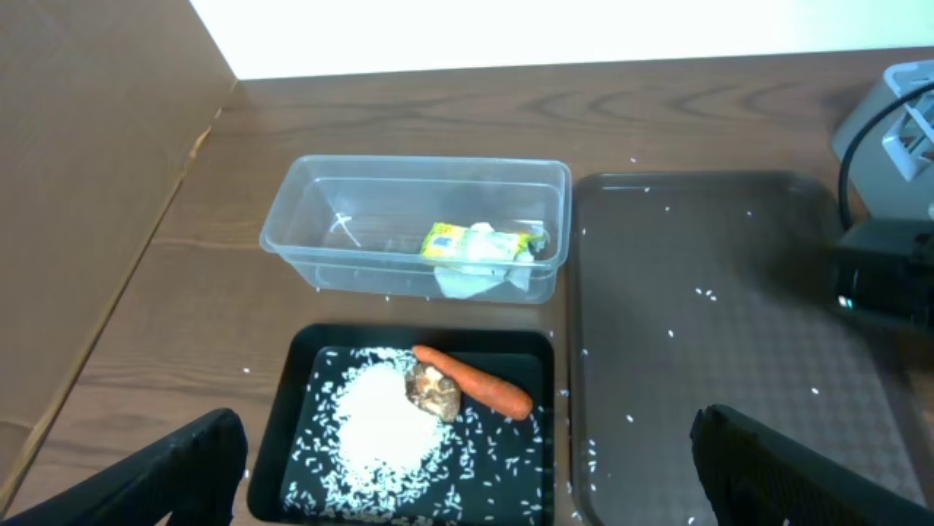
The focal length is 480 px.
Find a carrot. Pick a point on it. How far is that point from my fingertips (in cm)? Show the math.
Where the fingertips would meet: pixel (465, 431), depth ≈ 9.5 cm
Carrot: pixel (488, 387), depth ≈ 45.5 cm
Ahead = object depth − fingertip depth = 45.5 − 9.5 = 36.0 cm
Right of the fingertips ≈ 1.8 cm
Down from the fingertips ≈ 8.6 cm
Distance = √(ahead² + right² + down²) = √(36.0² + 1.8² + 8.6²) = 37.1 cm
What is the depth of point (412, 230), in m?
0.60
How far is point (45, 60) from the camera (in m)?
0.51
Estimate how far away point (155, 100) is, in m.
0.66
